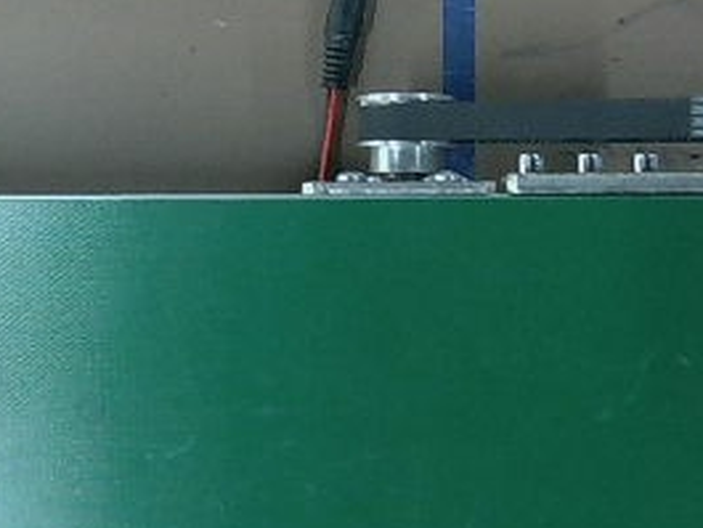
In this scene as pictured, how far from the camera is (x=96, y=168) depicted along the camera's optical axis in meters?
0.38

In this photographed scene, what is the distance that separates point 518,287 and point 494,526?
0.202 feet

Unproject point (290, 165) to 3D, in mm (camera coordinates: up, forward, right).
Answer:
(30, 377, -19)

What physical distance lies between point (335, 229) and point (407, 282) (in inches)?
0.90

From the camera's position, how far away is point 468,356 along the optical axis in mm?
313

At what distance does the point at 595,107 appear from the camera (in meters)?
0.31

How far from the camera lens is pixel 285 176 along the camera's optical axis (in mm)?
377

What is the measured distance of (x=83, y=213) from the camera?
318 mm

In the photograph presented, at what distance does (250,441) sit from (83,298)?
58 mm

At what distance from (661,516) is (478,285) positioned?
0.07m

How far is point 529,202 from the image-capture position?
30.8 centimetres

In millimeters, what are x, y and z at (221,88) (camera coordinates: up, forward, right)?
(54, 378, -40)

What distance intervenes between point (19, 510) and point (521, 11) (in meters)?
0.20

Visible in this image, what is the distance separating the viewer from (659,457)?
311 millimetres

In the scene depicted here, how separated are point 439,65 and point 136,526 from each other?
16.2cm

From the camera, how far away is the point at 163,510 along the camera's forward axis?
321 millimetres

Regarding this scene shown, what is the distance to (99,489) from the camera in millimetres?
322

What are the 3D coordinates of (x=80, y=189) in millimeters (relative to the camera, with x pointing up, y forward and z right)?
(23, 382, -85)
